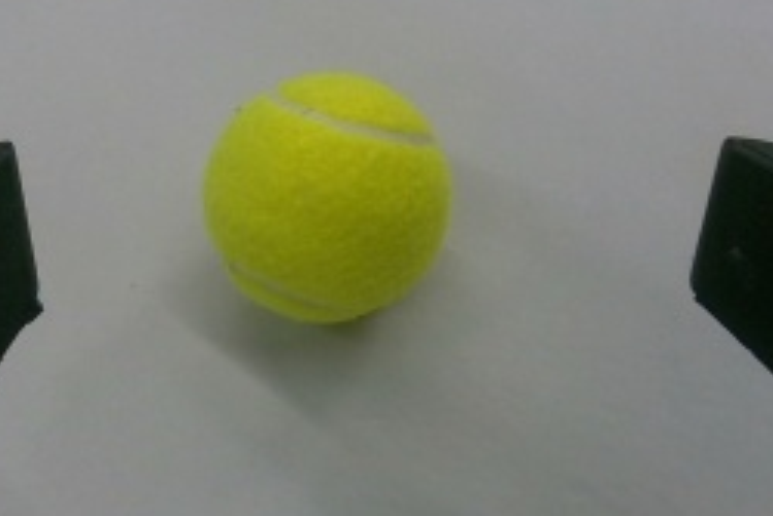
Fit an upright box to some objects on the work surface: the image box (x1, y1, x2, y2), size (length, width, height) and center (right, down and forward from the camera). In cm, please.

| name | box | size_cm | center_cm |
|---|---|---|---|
| yellow tennis ball | [204, 71, 451, 324] | [6.0, 4.7, 6.5] | [-1.5, -0.8, 18.0] |

